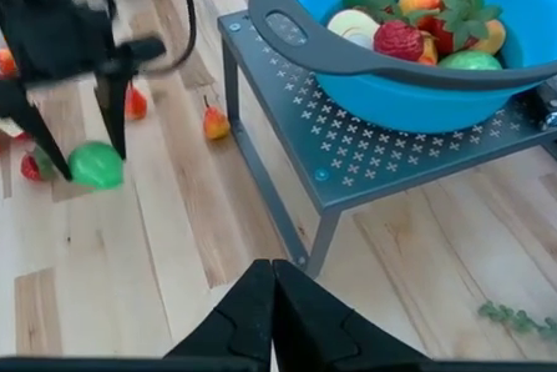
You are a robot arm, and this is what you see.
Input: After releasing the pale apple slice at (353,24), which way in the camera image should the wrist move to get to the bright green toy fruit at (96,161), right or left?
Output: left
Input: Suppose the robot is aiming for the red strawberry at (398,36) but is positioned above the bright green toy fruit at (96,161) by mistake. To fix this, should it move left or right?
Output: right
